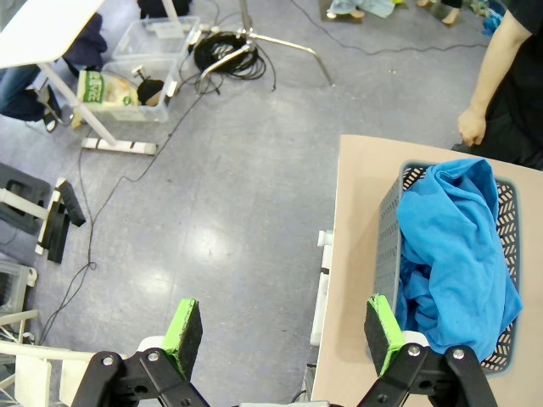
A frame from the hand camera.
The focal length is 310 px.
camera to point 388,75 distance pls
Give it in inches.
about 63.6in
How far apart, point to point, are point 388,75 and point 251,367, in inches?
about 67.3in
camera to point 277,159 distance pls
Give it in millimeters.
about 1483mm
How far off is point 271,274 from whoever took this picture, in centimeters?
about 133.3cm
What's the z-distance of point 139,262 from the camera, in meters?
about 1.378m
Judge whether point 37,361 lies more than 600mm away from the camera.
yes
